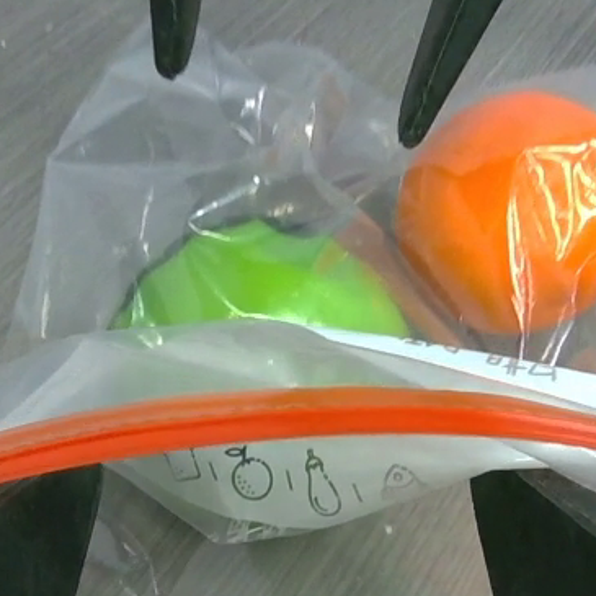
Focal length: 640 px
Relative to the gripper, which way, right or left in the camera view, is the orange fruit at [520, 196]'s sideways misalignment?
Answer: Right
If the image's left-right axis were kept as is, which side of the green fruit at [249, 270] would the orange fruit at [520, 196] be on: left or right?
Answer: Right
